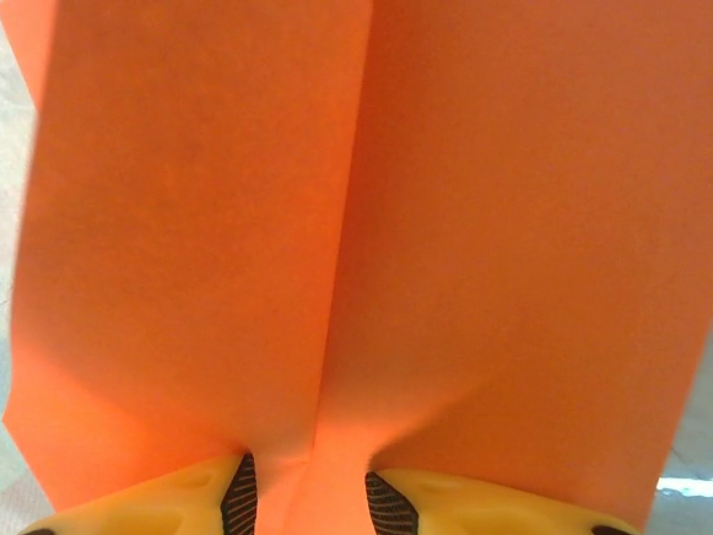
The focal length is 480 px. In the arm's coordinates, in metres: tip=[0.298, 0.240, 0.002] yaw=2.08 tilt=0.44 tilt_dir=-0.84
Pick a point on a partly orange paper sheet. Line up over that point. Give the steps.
Partly orange paper sheet: at (338, 238)
Spot straight below the gripper: (322, 478)
Offset right in the image ≈ 0.002 m
Offset up in the image ≈ 0.049 m
Image right, in the arm's axes = (cos(yaw), sin(yaw)) = (cos(2.08), sin(2.08)) = (-0.487, 0.873)
Image up, in the arm's axes = (-sin(yaw), cos(yaw)) = (-0.873, -0.487)
Move = offset right × image right + offset up × image up = 0.002 × (-0.487, 0.873) + 0.049 × (-0.873, -0.487) = (-0.044, -0.022) m
Goal = tip + move = (0.298, 0.240) + (-0.044, -0.022) = (0.254, 0.218) m
Length of the move = √((-0.044)² + (-0.022)²) = 0.049 m
Lined up to begin with (within 0.02 m)? 0.049 ≥ 0.02, so no
